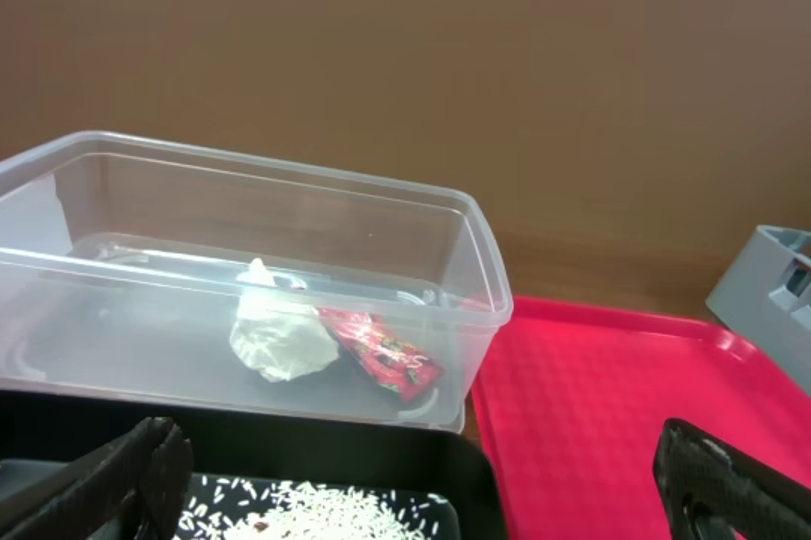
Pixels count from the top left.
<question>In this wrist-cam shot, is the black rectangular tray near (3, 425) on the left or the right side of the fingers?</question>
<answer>Left, that's it.</answer>
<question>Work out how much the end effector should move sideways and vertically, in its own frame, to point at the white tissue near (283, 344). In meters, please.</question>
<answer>To center the white tissue near (283, 344) on the tool axis, the gripper moves 0.077 m left and 0.081 m down.</answer>
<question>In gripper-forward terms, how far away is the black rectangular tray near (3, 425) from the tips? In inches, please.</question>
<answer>Approx. 4.3 in.</answer>
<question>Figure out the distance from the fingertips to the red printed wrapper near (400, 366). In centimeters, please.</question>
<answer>It measures 18.5 cm.</answer>
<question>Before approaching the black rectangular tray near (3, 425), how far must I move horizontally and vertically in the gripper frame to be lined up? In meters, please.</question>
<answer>Go 0.208 m left and 0.102 m down.</answer>
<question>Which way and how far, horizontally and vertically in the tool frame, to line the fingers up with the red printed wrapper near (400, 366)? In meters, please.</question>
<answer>The gripper should go 0.013 m left and 0.099 m down.</answer>
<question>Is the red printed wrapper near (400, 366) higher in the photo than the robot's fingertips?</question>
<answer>Yes.</answer>
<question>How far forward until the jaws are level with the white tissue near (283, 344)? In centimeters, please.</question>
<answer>15.1 cm in the pointing direction.</answer>
